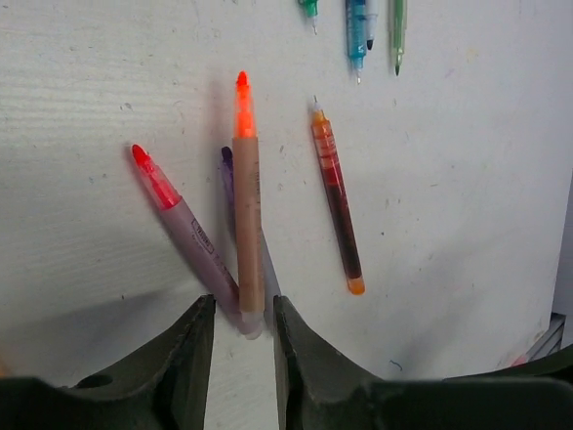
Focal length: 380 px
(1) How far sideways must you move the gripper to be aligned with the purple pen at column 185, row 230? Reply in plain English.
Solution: The left/right gap between the gripper fingers and the purple pen at column 185, row 230 measures 1.0 inches left.
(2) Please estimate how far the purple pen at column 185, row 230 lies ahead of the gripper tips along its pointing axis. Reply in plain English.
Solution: The purple pen at column 185, row 230 lies ahead of the gripper tips, along the gripper axis, by 1.0 inches.
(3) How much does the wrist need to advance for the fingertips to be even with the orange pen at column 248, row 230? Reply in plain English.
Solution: Looking down the gripper's axis, the fingertips are behind the orange pen at column 248, row 230 by 1.1 inches.
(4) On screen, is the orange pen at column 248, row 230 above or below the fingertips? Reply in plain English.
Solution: The orange pen at column 248, row 230 appears above the fingertips in the frame.
